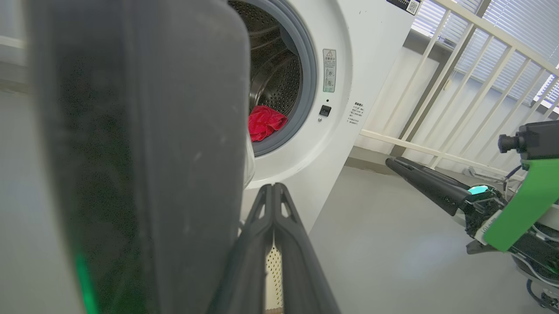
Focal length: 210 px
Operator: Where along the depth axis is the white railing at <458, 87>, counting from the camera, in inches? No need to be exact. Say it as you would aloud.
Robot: Forty-eight inches
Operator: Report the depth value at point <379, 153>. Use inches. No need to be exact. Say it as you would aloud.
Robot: Sixty-one inches
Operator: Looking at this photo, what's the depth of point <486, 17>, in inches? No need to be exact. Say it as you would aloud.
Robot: Forty-two inches
